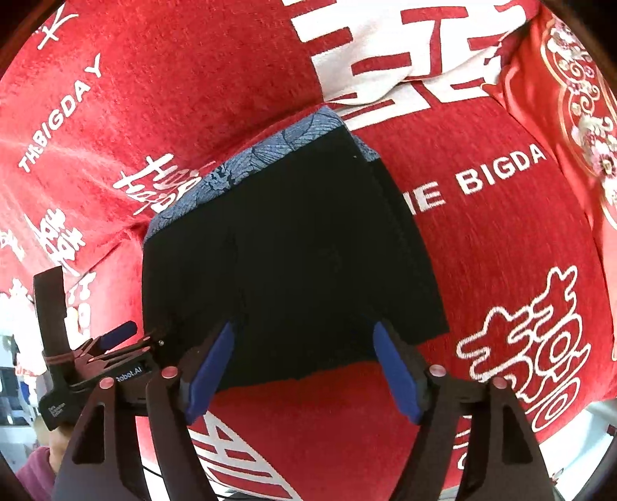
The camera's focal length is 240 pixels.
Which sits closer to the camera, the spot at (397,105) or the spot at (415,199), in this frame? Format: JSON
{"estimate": "spot at (415,199)"}
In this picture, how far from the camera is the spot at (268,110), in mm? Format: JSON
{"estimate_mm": 244}
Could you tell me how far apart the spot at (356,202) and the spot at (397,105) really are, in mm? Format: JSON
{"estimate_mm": 206}
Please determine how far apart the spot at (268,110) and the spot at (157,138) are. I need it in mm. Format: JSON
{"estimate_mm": 153}
